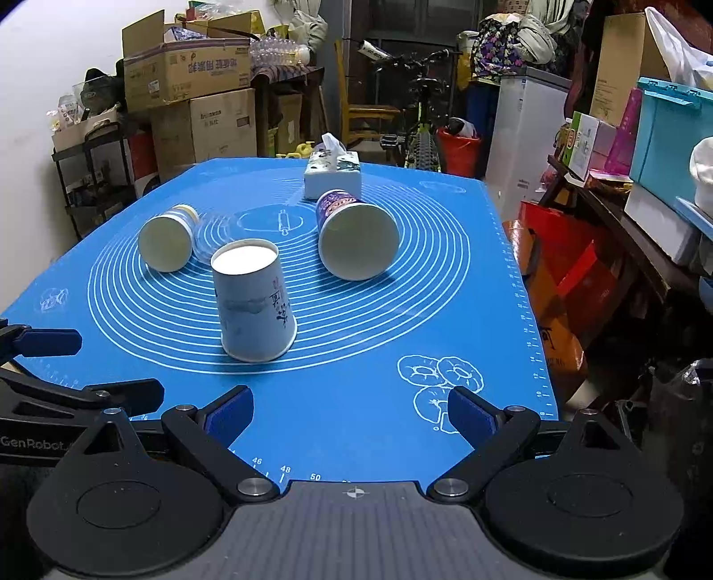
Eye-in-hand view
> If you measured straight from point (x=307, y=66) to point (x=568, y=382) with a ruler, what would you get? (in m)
Around 2.059 m, point to point.
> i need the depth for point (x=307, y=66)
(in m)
Roughly 1.593 m.
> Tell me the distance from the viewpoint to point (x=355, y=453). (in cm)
About 20.1 cm from the camera.
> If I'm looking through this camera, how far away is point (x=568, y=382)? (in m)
It's about 0.629 m away.
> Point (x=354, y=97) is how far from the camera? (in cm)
Roughly 254.3 cm.
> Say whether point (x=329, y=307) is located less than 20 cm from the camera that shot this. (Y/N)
N.
